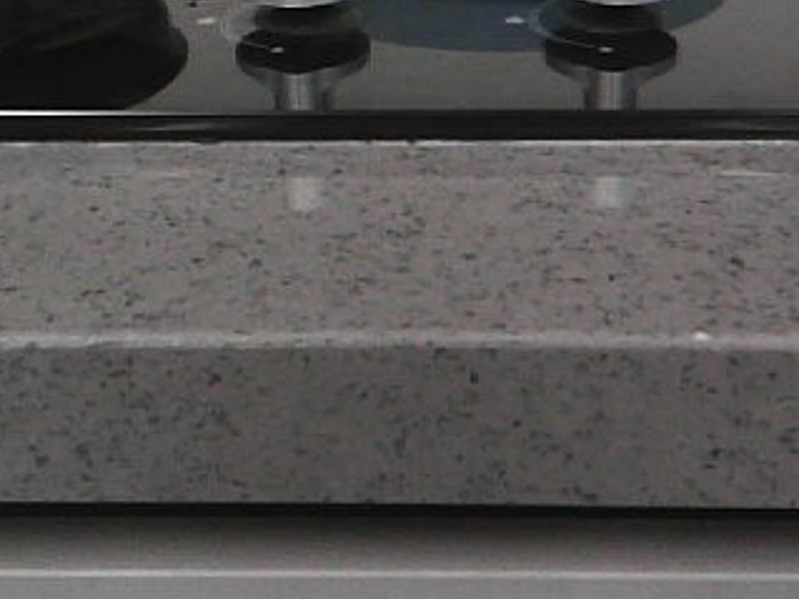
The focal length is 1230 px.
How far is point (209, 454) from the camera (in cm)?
24.4
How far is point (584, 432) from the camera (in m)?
0.240
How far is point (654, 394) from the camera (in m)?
0.237
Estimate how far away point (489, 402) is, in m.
0.239
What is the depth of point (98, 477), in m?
0.248
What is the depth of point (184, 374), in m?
0.237
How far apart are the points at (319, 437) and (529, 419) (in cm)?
4.1
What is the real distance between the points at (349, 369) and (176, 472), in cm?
4.3
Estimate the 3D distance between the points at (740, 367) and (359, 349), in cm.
7.2
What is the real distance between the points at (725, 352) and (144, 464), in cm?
11.6
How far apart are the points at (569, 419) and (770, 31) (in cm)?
64.2
